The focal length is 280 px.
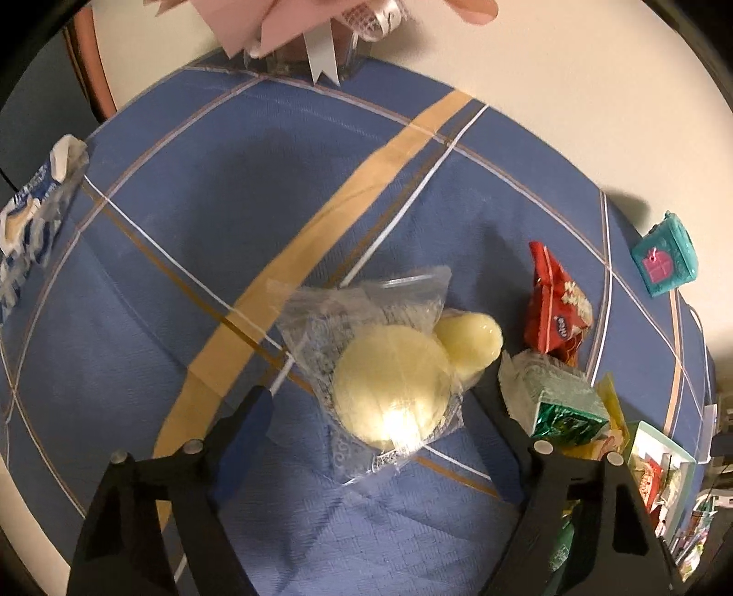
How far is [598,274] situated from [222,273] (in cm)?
30.4

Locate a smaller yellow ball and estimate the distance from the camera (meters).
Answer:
[472,342], 0.123 meters

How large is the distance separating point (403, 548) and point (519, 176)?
12.06 inches

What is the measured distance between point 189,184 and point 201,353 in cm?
13.1

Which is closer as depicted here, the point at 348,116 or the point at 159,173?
the point at 159,173

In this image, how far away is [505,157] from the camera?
0.221m

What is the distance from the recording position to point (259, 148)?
0.602 feet

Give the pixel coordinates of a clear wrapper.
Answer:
(390, 394)

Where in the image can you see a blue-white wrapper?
(32, 216)

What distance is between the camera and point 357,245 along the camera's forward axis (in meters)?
0.166

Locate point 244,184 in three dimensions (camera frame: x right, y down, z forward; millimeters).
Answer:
(-85, -92, 171)

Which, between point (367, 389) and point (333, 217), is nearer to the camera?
point (367, 389)

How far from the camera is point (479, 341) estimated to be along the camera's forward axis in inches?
4.84

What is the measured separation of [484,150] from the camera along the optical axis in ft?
0.717

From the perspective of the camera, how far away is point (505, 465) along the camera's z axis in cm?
6.8

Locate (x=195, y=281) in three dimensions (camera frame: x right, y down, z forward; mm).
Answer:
(-102, -20, 146)

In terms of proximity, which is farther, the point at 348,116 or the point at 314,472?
the point at 348,116

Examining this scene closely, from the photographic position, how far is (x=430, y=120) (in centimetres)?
22.2

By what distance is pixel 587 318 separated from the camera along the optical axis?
0.422ft

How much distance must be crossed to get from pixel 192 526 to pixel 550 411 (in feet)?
0.474
